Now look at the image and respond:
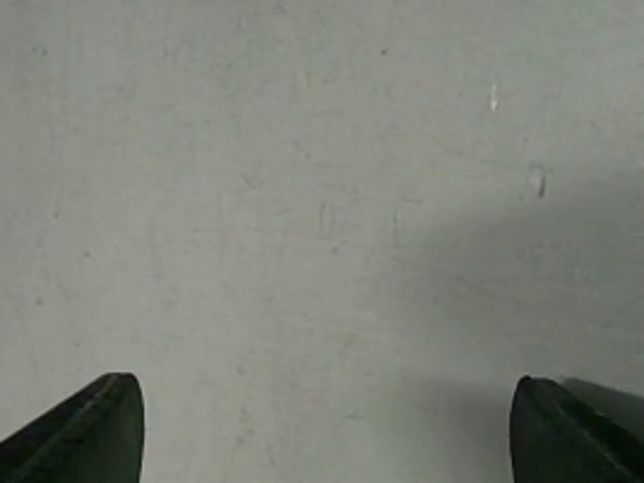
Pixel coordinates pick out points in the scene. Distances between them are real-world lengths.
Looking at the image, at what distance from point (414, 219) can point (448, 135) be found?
0.017 meters

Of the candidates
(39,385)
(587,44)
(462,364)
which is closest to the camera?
(587,44)

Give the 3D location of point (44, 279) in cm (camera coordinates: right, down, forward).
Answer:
(-9.0, 1.3, 30.6)

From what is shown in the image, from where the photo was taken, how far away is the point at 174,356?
0.244 m

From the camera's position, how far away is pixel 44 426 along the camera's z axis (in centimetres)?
11.9

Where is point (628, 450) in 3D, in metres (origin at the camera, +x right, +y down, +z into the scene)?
(0.034, 0.023, 0.105)

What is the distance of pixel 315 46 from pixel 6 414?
0.215 meters

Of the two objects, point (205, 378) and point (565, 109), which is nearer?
point (565, 109)

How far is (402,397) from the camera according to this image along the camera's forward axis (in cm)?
17.7

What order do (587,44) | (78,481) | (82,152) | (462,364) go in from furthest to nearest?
(82,152) > (462,364) > (587,44) > (78,481)

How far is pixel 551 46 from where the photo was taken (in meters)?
0.146

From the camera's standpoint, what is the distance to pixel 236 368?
22.1cm

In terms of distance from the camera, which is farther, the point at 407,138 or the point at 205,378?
the point at 205,378

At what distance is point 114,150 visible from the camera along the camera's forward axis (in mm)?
262

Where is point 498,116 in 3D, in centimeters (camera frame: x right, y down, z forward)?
(2.9, -2.0, 15.5)

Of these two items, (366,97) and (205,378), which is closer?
(366,97)

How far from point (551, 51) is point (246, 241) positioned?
9.1cm

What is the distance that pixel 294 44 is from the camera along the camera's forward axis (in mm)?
196

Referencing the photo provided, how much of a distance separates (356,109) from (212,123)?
51 mm

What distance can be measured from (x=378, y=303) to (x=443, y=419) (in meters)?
0.026

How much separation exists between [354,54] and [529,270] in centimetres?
5.7

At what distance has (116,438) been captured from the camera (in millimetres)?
133

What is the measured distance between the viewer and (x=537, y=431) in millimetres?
131
